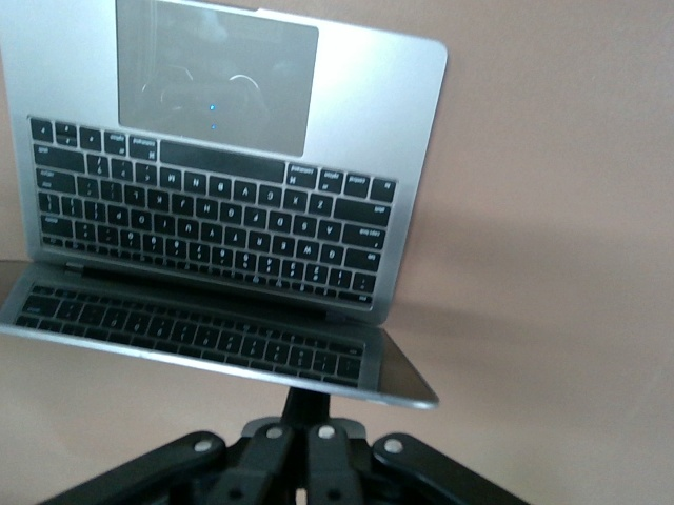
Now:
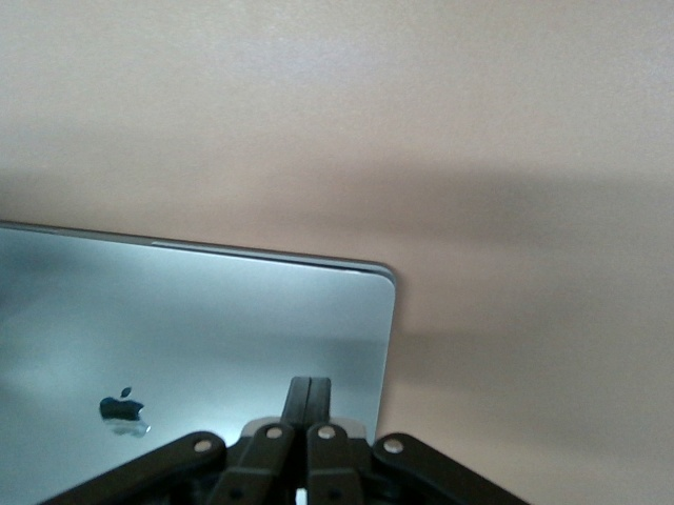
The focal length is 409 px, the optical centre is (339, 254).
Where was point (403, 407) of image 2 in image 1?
[438, 180]
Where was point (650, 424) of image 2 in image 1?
[627, 201]
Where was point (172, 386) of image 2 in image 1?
[254, 148]
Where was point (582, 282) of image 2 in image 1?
[588, 68]
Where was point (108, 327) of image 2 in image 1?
[209, 90]
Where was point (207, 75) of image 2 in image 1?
out of view
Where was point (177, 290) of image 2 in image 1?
[272, 56]
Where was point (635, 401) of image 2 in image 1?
[618, 179]
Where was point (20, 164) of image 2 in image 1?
out of view
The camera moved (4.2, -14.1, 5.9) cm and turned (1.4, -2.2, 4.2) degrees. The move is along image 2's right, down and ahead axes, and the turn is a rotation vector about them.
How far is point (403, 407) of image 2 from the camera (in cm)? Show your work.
In image 1: (438, 180)
Lens distortion: small
With the camera's turn undone = (438, 180) rotated by (-1.4, 2.2, -4.2) degrees = (449, 182)
Shift in y = 182 − 407 = -225 px
Pixels from centre = 182 − 254 = -72 px
Depth = (focal length × move down − pixels from centre × move ahead) / shift = (409 × (-14.1) − (-72) × 5.9) / (-225) = (-5766.9 − (-424.8)) / (-225) = -5342.1 / (-225) = 23.7 cm
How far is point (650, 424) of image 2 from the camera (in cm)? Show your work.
In image 1: (627, 201)
Lens distortion: small
With the camera's turn undone = (627, 201) rotated by (-1.4, 2.2, -4.2) degrees = (646, 188)
Shift in y = 188 − 424 = -236 px
Pixels from centre = 188 − 254 = -66 px
Depth = (focal length × move down − pixels from centre × move ahead) / shift = (409 × (-14.1) − (-66) × 5.9) / (-236) = (-5766.9 − (-389.4)) / (-236) = -5377.5 / (-236) = 22.8 cm
